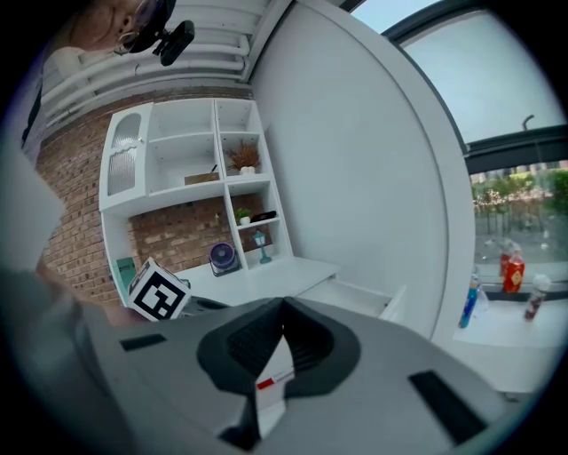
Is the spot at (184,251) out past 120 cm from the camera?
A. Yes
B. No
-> B
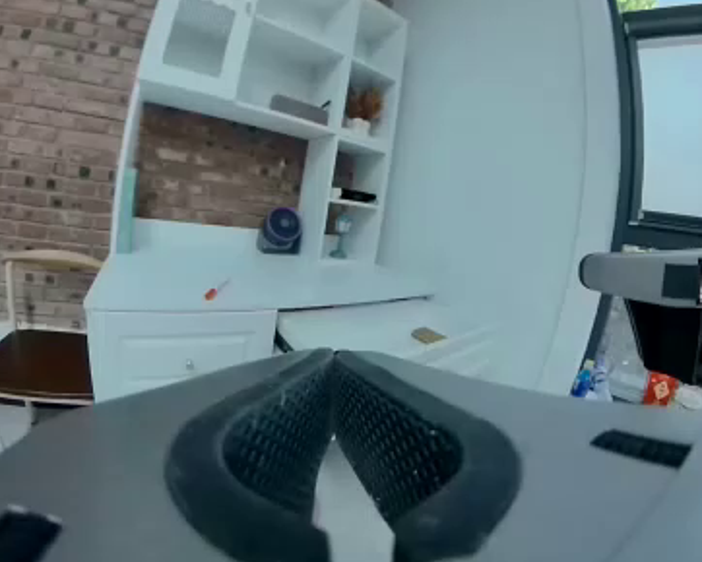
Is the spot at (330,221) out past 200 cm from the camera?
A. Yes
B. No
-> B
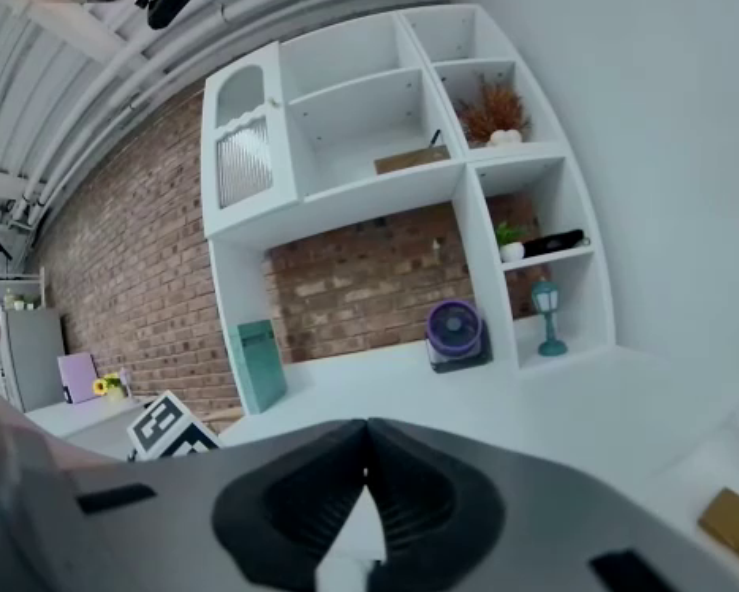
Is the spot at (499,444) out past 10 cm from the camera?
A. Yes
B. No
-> A
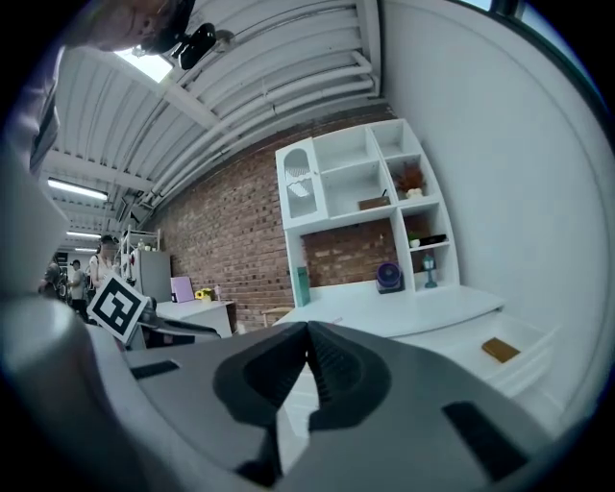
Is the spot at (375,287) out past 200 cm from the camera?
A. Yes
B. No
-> B
